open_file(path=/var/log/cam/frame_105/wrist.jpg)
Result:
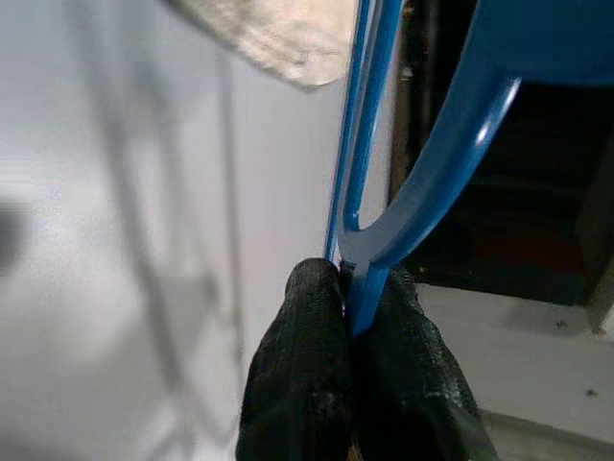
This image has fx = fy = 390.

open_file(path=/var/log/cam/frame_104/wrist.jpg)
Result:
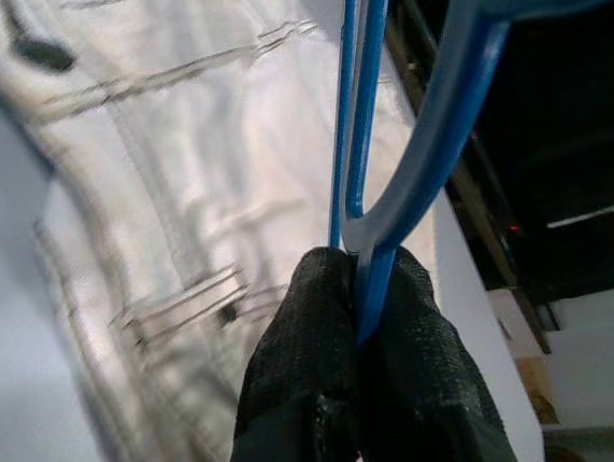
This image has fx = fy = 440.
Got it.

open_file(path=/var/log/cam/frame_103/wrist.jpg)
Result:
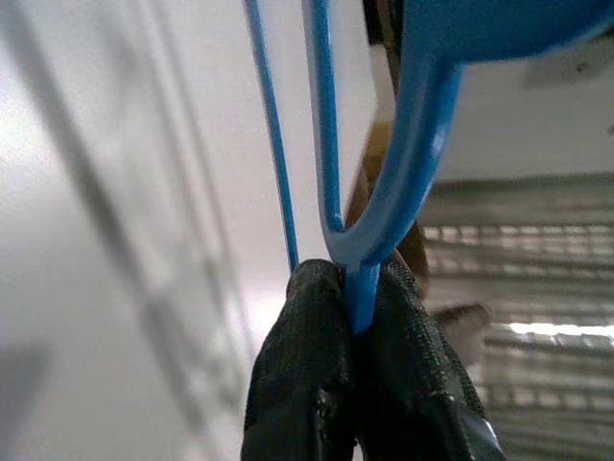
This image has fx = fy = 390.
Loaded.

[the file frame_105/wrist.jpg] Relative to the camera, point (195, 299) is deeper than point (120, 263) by 44 mm.
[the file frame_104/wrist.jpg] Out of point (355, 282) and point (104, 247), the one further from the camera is point (104, 247).
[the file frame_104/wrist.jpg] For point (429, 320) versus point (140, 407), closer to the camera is point (429, 320).
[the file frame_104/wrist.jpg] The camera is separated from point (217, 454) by 169 mm.
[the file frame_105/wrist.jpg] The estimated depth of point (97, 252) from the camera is 117 mm.
